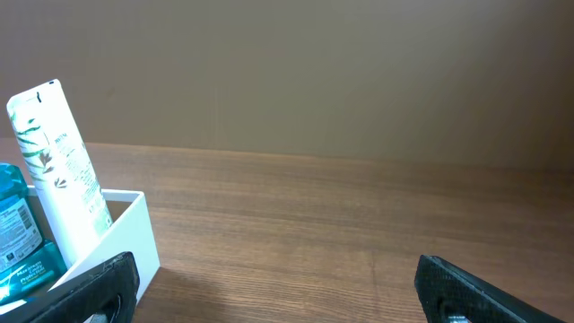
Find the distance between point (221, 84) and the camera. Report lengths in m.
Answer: 0.581
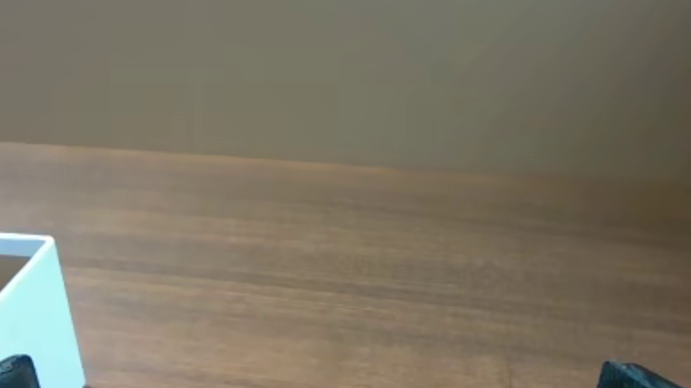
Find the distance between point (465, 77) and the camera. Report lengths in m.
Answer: 0.575
